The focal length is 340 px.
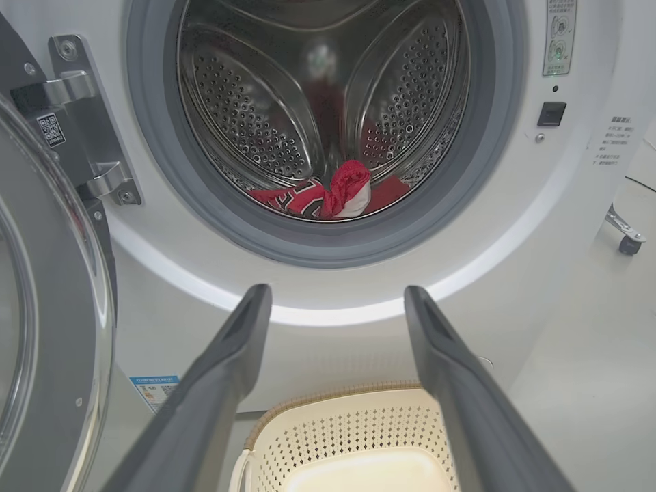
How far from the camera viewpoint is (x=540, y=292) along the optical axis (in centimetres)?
37.8

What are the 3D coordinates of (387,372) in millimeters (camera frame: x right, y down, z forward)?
(82, 173, 456)

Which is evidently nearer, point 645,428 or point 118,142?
point 118,142

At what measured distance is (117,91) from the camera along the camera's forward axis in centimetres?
25.7

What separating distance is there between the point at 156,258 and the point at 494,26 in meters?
0.356

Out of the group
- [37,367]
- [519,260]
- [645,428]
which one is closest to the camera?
[37,367]

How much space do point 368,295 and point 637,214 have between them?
44.95 inches

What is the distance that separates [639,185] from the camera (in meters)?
1.157

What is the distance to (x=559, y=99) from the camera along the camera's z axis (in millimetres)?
266

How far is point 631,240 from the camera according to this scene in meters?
0.825

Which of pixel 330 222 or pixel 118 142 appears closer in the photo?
pixel 118 142

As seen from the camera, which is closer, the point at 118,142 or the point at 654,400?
the point at 118,142

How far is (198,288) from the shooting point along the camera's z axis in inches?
14.24

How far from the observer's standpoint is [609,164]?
284 millimetres

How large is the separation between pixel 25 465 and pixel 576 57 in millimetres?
473

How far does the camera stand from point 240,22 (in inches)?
20.17

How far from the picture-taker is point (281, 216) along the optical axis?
0.380 metres

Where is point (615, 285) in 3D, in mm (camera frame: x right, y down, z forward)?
(685, 95, 749)

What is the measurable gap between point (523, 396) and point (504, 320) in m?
0.234

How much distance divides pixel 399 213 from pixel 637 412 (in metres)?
0.552

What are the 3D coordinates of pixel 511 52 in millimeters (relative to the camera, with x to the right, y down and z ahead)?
(140, -147, 241)

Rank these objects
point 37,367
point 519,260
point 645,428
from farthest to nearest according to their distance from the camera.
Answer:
point 645,428
point 519,260
point 37,367

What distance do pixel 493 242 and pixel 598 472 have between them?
0.392m
